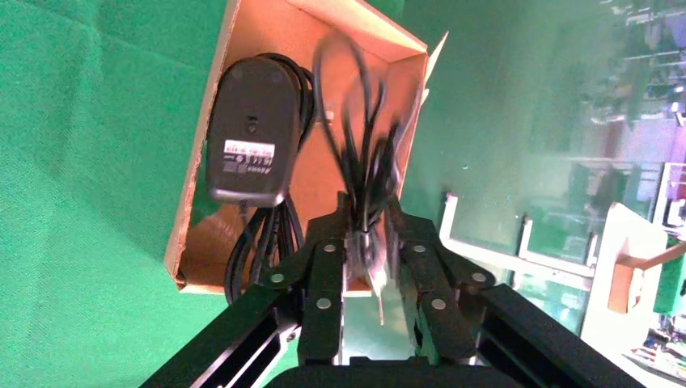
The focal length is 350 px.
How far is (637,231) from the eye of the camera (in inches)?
52.17

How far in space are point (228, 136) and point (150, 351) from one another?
181 millimetres

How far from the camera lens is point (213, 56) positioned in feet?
0.890

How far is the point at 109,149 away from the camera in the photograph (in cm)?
23.6

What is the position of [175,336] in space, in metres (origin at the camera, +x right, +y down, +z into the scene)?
(-0.134, 0.110, 0.276)

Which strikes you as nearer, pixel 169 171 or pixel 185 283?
pixel 185 283

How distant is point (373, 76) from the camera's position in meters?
0.368

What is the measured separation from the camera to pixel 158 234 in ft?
0.855

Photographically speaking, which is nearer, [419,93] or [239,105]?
[239,105]

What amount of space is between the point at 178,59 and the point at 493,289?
261mm

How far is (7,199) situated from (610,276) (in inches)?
59.27

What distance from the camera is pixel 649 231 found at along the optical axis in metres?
1.420

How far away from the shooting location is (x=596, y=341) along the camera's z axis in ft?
3.912

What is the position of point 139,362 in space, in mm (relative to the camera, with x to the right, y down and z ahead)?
(-154, 123, 262)

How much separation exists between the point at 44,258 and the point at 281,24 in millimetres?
243

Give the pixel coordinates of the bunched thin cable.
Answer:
(355, 137)

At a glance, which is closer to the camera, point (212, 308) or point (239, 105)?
point (239, 105)

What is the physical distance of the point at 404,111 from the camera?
0.361 metres
